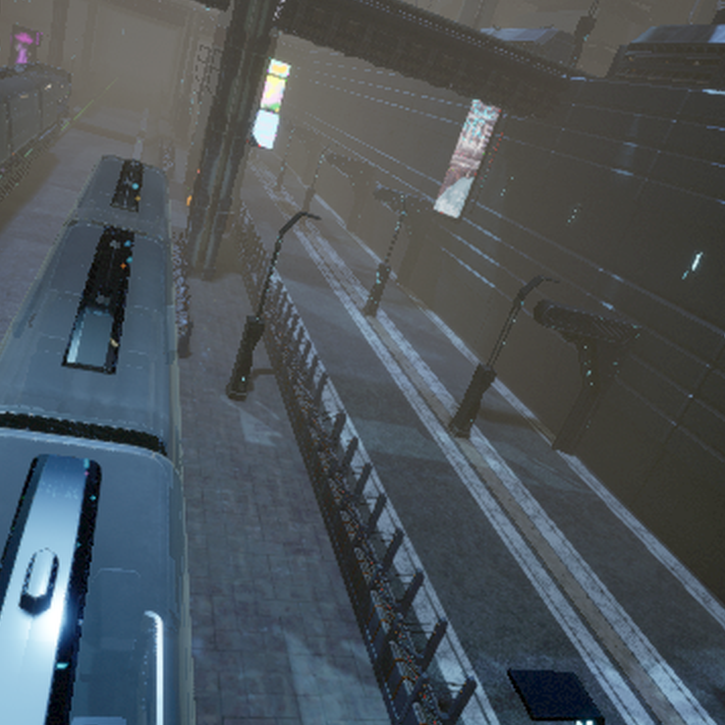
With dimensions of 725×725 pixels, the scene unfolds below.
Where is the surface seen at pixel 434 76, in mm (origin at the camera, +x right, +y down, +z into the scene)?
(2723, -11327, 27050)

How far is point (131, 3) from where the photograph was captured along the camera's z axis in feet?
225

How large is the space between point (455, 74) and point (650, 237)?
402 inches

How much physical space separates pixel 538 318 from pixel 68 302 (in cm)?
1445

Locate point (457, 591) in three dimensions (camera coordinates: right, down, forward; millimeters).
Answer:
(1997, 5018, 14158)

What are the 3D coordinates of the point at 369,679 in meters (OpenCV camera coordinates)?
(0.08, 5.51, 11.06)

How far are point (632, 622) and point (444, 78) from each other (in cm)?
2103

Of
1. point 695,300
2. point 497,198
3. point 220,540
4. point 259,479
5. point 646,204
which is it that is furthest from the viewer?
point 497,198

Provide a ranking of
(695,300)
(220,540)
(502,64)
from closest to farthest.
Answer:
1. (220,540)
2. (695,300)
3. (502,64)

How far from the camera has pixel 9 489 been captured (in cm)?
628

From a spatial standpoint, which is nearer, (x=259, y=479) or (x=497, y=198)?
(x=259, y=479)

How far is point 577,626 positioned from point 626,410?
29.8ft

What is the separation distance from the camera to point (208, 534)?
13035 mm

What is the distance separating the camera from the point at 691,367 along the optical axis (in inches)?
779

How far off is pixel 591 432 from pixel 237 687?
16.7 meters

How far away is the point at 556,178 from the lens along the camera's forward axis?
27992 mm

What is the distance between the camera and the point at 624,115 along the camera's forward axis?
972 inches

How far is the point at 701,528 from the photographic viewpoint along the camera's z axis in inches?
732

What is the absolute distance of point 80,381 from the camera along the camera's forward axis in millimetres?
10633

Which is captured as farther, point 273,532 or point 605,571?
point 605,571

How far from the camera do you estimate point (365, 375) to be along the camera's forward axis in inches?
943

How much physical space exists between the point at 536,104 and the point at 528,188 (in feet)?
11.0

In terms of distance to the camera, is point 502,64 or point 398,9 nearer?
point 398,9
